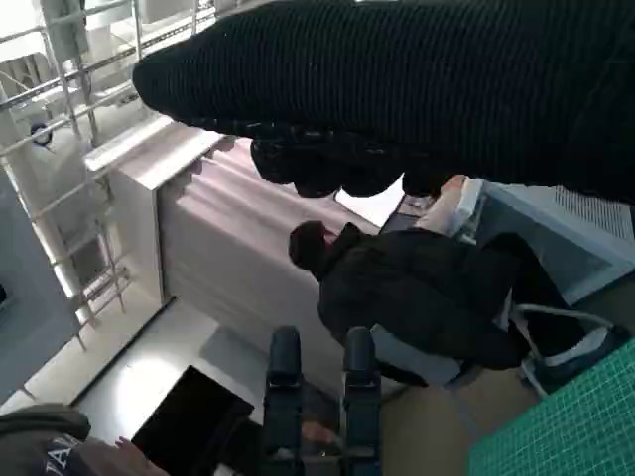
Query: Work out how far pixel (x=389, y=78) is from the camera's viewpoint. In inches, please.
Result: ~2.5in
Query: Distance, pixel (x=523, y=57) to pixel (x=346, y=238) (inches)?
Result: ~46.6in
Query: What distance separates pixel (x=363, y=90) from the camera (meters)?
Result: ~0.064m
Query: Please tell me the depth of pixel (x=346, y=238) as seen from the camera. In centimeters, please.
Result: ~123.8cm
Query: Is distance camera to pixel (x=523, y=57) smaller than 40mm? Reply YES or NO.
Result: NO
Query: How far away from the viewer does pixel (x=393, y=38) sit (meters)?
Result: ~0.062m
